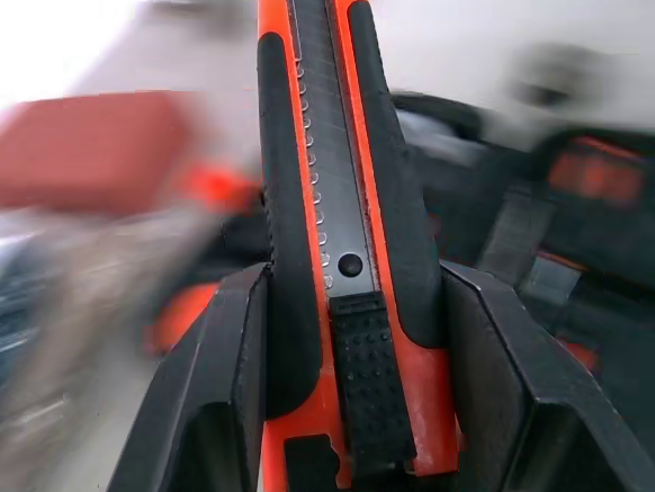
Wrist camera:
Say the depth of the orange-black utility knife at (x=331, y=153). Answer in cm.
9.4 cm

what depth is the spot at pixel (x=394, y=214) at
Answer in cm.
8.8 cm

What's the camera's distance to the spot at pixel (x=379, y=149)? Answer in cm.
9.4 cm

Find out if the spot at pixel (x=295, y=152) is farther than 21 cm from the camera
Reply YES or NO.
NO

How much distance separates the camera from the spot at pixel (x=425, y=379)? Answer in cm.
7.8 cm

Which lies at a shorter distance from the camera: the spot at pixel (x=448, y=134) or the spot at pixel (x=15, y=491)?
the spot at pixel (x=15, y=491)

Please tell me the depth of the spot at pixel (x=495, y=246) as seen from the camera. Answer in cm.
24.7 cm

